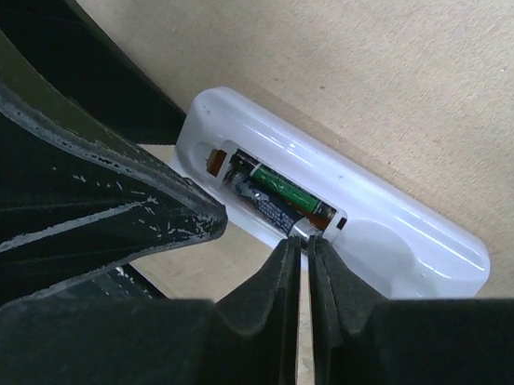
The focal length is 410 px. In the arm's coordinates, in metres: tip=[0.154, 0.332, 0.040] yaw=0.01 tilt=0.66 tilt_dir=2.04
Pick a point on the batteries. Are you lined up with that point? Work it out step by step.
Batteries: at (280, 189)
Spot straight below the gripper: (310, 233)
Offset right in the image ≈ -0.014 m
Offset up in the image ≈ 0.015 m
Image right, in the arm's axes = (cos(yaw), sin(yaw)) = (cos(0.01), sin(0.01)) = (1.000, 0.010)
Image up, in the arm's axes = (-sin(yaw), cos(yaw)) = (-0.010, 1.000)
Move = offset right · image right + offset up · image up = -0.014 · (1.000, 0.010) + 0.015 · (-0.010, 1.000) = (-0.014, 0.015) m
New position = tip + move = (0.154, 0.332) + (-0.014, 0.015) = (0.140, 0.347) m
Distance to move = √((-0.014)² + 0.015²) = 0.021 m
Lined up (within 0.02 m)? 0.021 ≥ 0.02, so no
